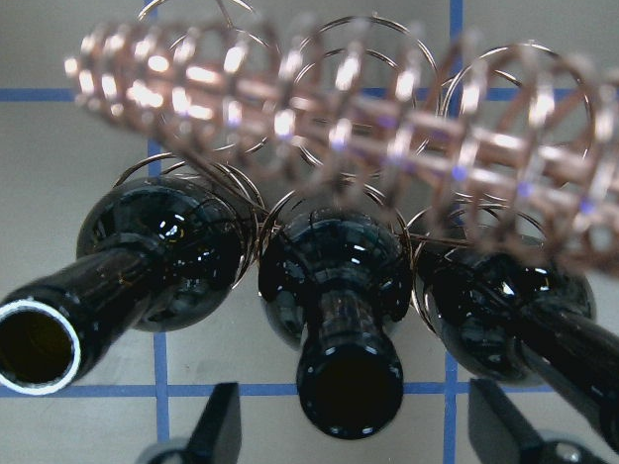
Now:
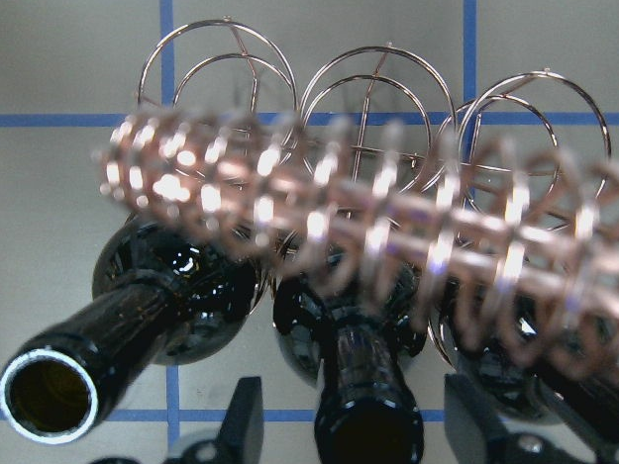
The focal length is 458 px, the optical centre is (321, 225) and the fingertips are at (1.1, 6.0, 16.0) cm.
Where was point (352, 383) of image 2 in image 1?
[334, 333]
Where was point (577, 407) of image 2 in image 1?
[561, 367]
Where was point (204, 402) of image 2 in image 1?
[192, 377]
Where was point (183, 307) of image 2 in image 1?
[169, 271]
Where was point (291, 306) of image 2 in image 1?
[276, 272]
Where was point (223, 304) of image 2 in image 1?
[208, 271]
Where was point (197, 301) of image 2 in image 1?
[182, 267]
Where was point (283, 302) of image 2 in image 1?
[268, 269]
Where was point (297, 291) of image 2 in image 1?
[281, 259]
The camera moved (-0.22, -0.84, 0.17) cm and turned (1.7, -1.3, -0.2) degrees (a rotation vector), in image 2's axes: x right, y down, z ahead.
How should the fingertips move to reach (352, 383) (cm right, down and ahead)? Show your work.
Same point in image 1: (334, 333)
Lens distortion: small
Without the rotation = (334, 333) rotated by (-1.7, 1.3, 0.2) degrees = (344, 348)
Shift in y = 348 - 383 = -35 px
Pixels from centre = 348 - 225 = 123 px
Depth = (focal length * move down - pixels from centre * move ahead) / shift = (458 * (-0.84) - 123 * 0.17) / (-35) = (-384.72 - 20.91) / (-35) = -405.63 / (-35) = 11.6 cm
Right of the camera = (x - centre x) * depth / focal length = (352 - 321) * 11.6 / 458 = 0.8 cm
Down from the camera = (y - centre y) * depth / focal length = (383 - 225) * 11.6 / 458 = 4.0 cm
From the fingertips = (right, down, depth) - fingertips = (0.8, 4.0, 11.6) - (1.1, 6.0, 16.0) = (-0.3, -2.0, -4.4) cm
If I closed now, would that point be between the fingertips? no
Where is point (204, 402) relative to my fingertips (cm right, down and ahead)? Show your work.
Same point in image 1: (192, 377)
Lens distortion: small
Without the rotation = (192, 377) rotated by (-1.7, 1.3, 0.2) degrees = (201, 391)
Shift in y = 391 - 402 = -11 px
Pixels from centre = 391 - 225 = 166 px
Depth = (focal length * move down - pixels from centre * move ahead) / shift = (458 * (-0.84) - 166 * 0.17) / (-11) = (-384.72 - 28.22) / (-11) = -412.94 / (-11) = 37.5 cm
Right of the camera = (x - centre x) * depth / focal length = (204 - 321) * 37.5 / 458 = -9.6 cm
Down from the camera = (y - centre y) * depth / focal length = (402 - 225) * 37.5 / 458 = 14.5 cm
From the fingertips = (right, down, depth) - fingertips = (-9.6, 14.5, 37.5) - (1.1, 6.0, 16.0) = (-10.7, 8.5, 21.5) cm
If I closed now, would that point be between the fingertips? no
